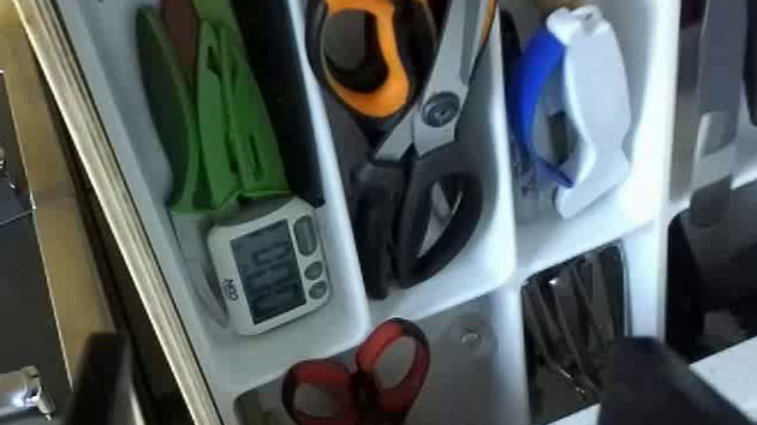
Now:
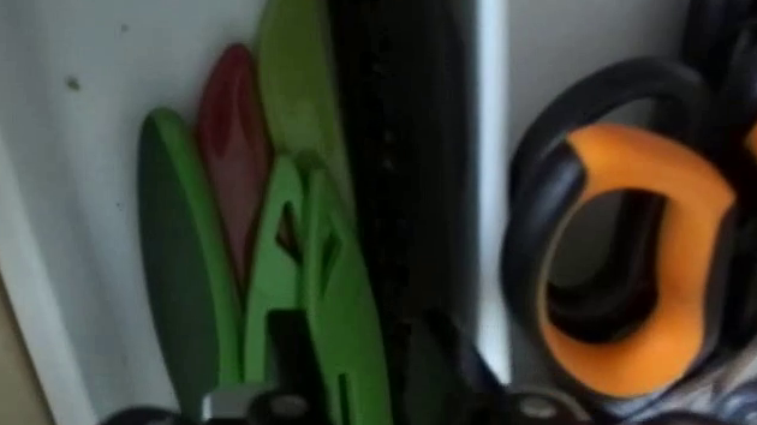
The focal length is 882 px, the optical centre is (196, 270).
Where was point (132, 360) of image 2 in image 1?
[143, 143]
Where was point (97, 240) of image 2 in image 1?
[119, 78]
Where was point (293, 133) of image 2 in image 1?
[208, 10]
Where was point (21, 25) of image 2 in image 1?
out of view
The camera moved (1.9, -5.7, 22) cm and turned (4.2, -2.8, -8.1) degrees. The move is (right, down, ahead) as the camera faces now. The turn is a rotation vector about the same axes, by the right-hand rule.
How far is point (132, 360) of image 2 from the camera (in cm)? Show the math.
In image 1: (143, 143)
Lens distortion: small
Corrected for the turn = (143, 143) rotated by (-4.2, 2.8, 8.1) degrees = (200, 205)
Disparity in y = 205 - 360 = -155 px
Pixels from centre = 205 - 270 = -65 px
Depth = (focal length * move down - pixels from centre * move ahead) / disparity = (882 * (-5.7) - (-65) * 22) / (-155) = (-5027.4 - (-1430)) / (-155) = -3597.4 / (-155) = 23.2 cm
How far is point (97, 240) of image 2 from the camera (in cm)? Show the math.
In image 1: (119, 78)
Lens distortion: small
Corrected for the turn = (119, 78) rotated by (-4.2, 2.8, 8.1) degrees = (186, 139)
Disparity in y = 139 - 240 = -101 px
Pixels from centre = 139 - 270 = -131 px
Depth = (focal length * move down - pixels from centre * move ahead) / disparity = (882 * (-5.7) - (-131) * 22) / (-101) = (-5027.4 - (-2882)) / (-101) = -2145.4 / (-101) = 21.2 cm
